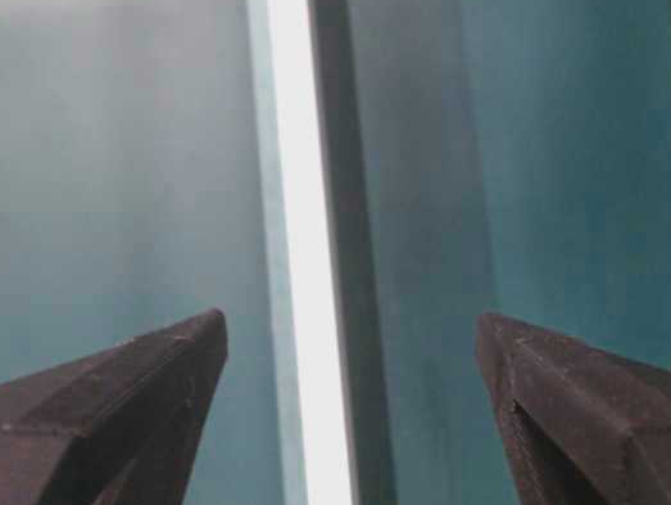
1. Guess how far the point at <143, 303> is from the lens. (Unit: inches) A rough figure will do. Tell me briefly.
Close to 14 in.
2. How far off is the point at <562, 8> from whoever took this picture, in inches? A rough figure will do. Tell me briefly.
I'd say 15 in.
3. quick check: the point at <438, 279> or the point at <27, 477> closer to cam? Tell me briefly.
the point at <27, 477>
